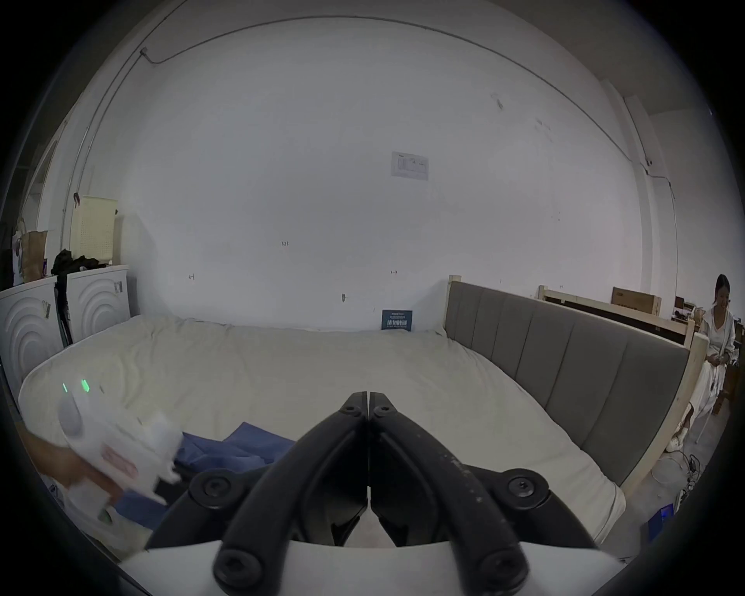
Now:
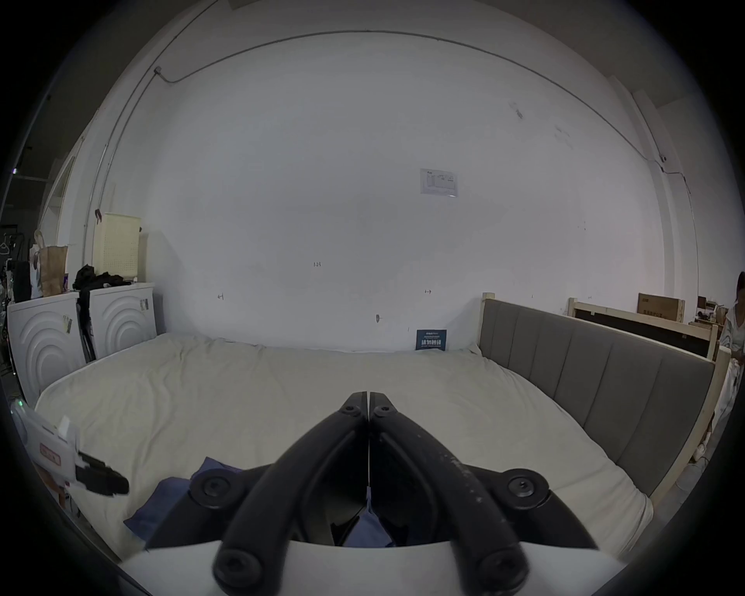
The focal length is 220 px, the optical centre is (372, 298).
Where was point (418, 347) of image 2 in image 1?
[383, 327]
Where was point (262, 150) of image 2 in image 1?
[237, 131]
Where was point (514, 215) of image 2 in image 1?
[485, 201]
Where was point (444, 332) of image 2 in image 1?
[409, 313]
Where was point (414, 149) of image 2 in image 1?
[387, 132]
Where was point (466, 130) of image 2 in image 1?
[442, 117]
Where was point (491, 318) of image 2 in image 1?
[456, 300]
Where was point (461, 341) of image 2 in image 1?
[426, 322]
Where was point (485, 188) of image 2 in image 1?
[457, 174]
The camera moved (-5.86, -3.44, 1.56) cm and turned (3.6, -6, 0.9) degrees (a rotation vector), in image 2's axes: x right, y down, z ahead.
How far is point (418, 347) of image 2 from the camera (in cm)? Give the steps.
In image 1: (383, 327)
Lens distortion: small
Without the rotation = (383, 327) rotated by (-3.6, 6, -0.9) degrees = (407, 341)
Shift in x = 407 - 418 = -11 px
Pixels from centre = 407 - 372 = 35 px
Depth = (focal length * move right - pixels from centre * move ahead) / shift = (220 * (-5.86) - 35 * 1.56) / (-11) = (-1289.2 - 54.6) / (-11) = -1343.8 / (-11) = 122.2 cm
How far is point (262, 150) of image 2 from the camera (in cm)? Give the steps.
In image 1: (237, 131)
Lens distortion: too large to triangulate
Estimated depth ≈ 107.7 cm
